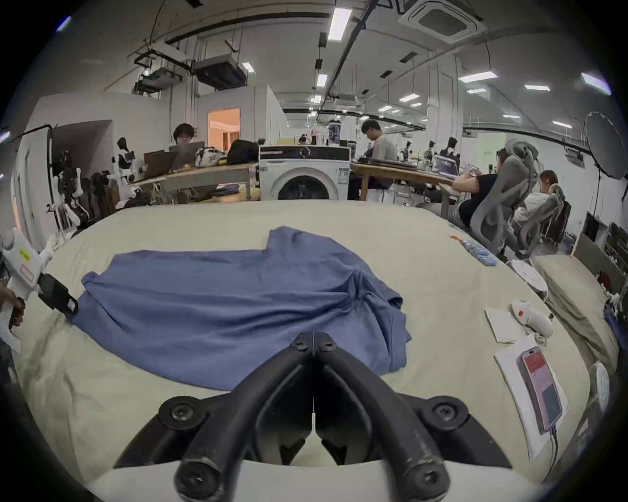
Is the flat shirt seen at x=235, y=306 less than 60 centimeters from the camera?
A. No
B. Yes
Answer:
B
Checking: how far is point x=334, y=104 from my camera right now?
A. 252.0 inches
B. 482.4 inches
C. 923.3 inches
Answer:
A
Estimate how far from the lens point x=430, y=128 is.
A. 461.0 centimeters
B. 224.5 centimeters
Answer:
A
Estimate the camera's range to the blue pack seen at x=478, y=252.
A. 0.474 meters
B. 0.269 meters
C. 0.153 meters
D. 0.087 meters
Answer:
A
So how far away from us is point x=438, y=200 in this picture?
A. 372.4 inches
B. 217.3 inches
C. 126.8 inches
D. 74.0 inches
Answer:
C
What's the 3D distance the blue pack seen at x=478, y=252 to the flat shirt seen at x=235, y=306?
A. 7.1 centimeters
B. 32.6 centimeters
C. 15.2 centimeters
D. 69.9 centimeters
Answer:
D
